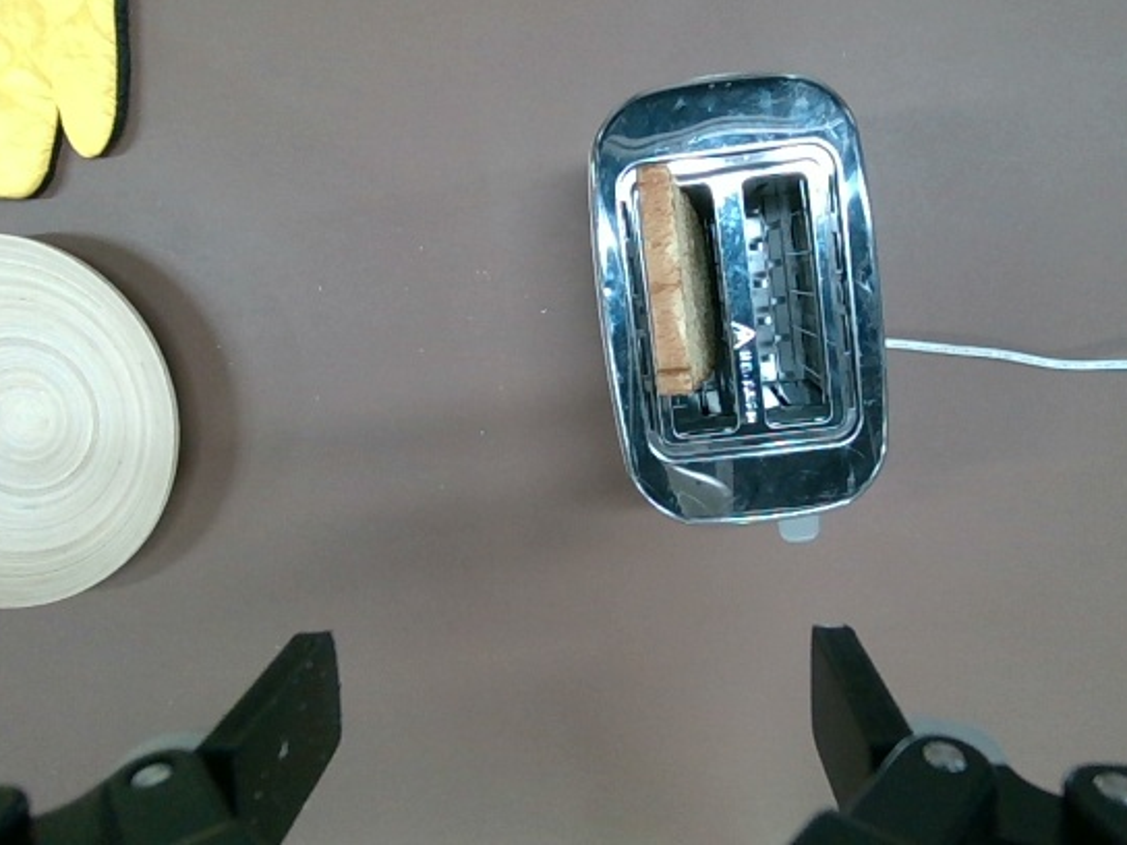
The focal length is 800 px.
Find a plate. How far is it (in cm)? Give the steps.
Position in the image: (69, 400)
Endpoints: (70, 255), (70, 595)
Apparent size = 595 - 255 = 340 px
Real size: about 27.7 cm
Distance = focal length * real size / apparent size = 800 * 27.7 / 340 = 65.2 cm
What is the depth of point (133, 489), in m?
0.640
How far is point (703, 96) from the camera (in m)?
0.432
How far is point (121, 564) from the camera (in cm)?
64.5
